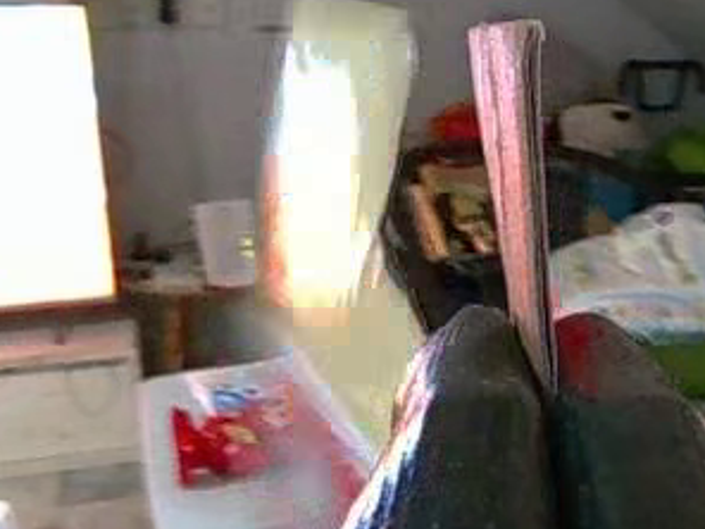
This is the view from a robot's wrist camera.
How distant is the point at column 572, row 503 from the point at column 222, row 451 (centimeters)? 106 cm
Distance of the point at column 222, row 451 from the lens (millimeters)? 1095 mm
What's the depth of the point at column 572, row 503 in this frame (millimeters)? 66 mm
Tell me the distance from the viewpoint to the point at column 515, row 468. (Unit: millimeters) 66 mm
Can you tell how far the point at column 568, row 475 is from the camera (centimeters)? 7 cm
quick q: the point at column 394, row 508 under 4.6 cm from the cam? No
